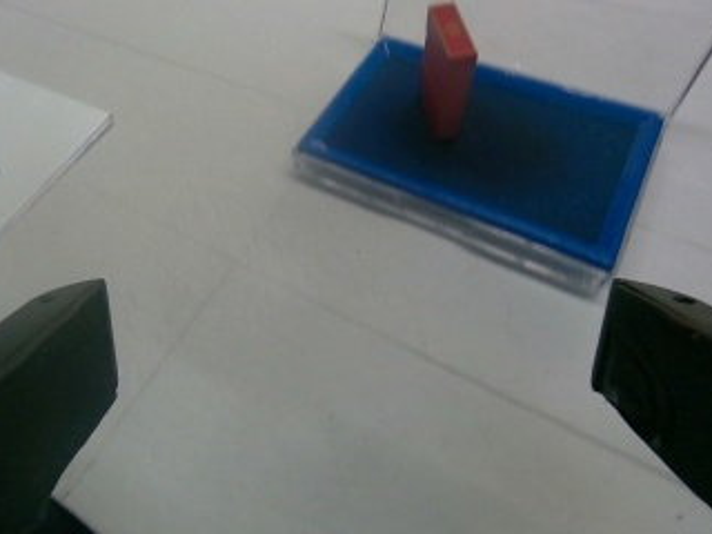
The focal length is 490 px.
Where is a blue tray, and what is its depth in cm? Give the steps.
Position in the image: (537, 174)
Endpoints: (331, 101), (632, 206)
Size in pixels = √((632 - 331)² + (206 - 101)²) = 319 px
True size ≈ 13.1 cm
Distance = focal length · true size / size in pixels = 490 · 13.1 / 319 = 20.1 cm
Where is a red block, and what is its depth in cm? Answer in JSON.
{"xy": [448, 67], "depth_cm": 17.7}
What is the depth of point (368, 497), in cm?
15.8
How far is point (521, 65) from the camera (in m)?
0.25
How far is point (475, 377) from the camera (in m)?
0.17
